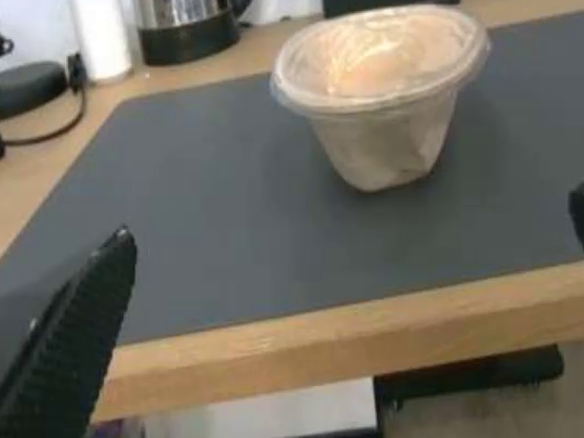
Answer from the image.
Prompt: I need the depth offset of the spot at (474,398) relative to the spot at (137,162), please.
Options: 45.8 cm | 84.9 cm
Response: 84.9 cm

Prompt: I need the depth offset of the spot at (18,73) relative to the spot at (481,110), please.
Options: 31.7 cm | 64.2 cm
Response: 31.7 cm

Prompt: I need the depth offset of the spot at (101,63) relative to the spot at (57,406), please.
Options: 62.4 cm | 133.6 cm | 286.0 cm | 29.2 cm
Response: 62.4 cm

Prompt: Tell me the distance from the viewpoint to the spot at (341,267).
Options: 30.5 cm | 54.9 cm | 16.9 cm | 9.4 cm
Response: 30.5 cm

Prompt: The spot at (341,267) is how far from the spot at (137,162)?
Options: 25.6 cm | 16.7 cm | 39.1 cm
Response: 25.6 cm

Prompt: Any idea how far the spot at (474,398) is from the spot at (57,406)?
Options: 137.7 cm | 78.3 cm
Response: 137.7 cm

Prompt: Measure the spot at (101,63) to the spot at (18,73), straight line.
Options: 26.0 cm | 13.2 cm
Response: 13.2 cm

